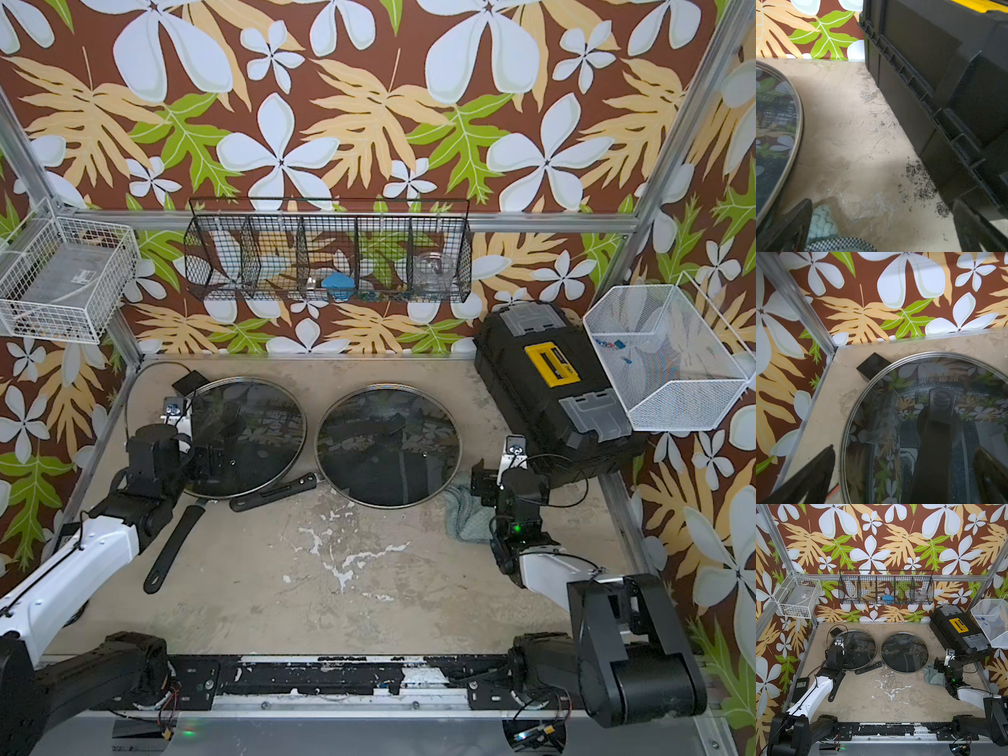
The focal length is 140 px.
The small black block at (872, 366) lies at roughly 381 millimetres from the camera.
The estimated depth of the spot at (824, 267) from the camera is 383 millimetres.
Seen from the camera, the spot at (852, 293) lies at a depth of 421 millimetres.
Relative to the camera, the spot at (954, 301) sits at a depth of 384 millimetres.
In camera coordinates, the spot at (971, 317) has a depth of 409 millimetres.
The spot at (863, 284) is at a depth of 397 millimetres.
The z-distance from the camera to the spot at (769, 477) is 365 millimetres.
